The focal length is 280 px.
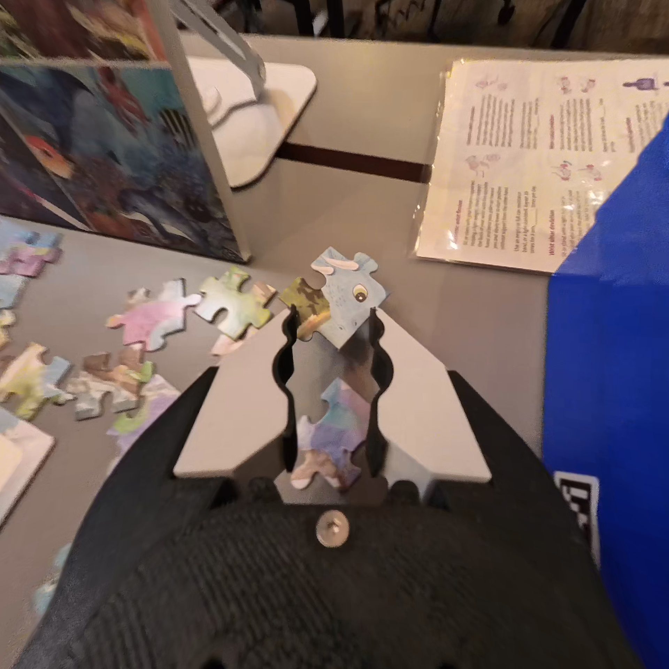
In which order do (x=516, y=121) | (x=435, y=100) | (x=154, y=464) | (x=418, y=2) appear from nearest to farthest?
(x=154, y=464)
(x=516, y=121)
(x=435, y=100)
(x=418, y=2)

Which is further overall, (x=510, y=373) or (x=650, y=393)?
(x=510, y=373)

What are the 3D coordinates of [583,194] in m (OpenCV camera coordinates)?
(0.171, -0.096, 0.193)

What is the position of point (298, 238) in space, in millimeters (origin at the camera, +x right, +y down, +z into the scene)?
(-28, -75, 218)

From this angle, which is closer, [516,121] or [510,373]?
[510,373]

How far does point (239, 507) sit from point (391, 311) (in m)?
0.152

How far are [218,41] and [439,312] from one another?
0.260 metres

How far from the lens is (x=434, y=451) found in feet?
0.221

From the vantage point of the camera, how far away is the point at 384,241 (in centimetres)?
20.5

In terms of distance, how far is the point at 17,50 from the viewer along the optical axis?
144mm

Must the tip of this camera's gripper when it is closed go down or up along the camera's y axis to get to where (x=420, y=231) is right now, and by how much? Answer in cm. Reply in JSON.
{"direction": "up", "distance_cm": 6.1}

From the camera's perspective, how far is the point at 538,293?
0.576 ft

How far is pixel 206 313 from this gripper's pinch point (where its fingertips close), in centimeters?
10.6

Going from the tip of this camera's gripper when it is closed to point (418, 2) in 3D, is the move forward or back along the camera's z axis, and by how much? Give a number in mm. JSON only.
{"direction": "forward", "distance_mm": 1345}

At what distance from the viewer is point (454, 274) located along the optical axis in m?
0.188

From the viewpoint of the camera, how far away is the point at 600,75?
0.231 metres

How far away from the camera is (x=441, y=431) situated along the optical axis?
72 millimetres

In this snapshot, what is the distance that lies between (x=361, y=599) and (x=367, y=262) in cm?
14.6

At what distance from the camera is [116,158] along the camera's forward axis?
178 millimetres

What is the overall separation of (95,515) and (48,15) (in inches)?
8.28

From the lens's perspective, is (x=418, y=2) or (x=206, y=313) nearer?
(x=206, y=313)

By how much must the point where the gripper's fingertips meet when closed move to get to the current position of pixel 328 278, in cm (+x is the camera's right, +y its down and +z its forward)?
(-0.3, -1.7, 0.8)

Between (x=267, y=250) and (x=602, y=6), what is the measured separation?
2264 mm

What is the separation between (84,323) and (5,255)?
130mm

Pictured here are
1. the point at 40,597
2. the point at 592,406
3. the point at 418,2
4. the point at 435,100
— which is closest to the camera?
the point at 592,406

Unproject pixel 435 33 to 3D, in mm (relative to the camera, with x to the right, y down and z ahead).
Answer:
(507, -1517, 1415)

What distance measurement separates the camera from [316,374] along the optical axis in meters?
0.177
